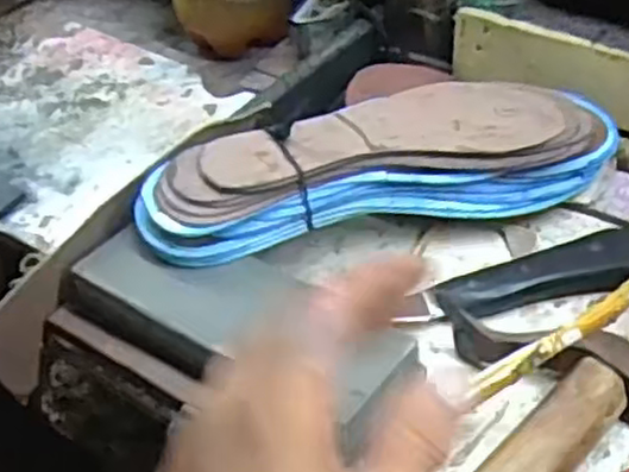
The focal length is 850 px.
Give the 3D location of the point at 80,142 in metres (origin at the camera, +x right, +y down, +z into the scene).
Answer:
(-0.173, -0.070, 0.655)

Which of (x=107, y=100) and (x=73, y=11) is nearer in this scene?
(x=107, y=100)

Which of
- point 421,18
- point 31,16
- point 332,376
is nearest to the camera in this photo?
point 332,376

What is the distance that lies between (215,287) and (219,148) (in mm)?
76

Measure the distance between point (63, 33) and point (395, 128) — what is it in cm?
40.4

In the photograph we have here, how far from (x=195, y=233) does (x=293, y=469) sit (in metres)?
0.22

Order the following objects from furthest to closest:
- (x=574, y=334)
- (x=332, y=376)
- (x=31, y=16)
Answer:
(x=31, y=16)
(x=574, y=334)
(x=332, y=376)

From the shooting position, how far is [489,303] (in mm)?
442

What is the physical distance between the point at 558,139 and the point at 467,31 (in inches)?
4.94

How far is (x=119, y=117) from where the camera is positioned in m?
0.67

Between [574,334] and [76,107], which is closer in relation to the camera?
[574,334]

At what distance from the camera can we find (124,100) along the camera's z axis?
2.247 ft

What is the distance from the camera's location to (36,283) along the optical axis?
1.515 feet

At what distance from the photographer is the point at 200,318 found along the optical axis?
0.43m

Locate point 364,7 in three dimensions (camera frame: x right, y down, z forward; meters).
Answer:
(0.037, -0.166, 0.615)

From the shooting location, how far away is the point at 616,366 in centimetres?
38.1

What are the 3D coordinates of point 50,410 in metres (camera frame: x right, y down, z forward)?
(-0.191, 0.127, 0.639)

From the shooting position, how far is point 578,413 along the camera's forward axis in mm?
362

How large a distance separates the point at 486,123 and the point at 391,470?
277 millimetres

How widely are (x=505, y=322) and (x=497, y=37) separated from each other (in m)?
0.21

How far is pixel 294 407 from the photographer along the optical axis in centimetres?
24.8

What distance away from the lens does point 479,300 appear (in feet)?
1.45

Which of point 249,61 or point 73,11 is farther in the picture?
point 73,11
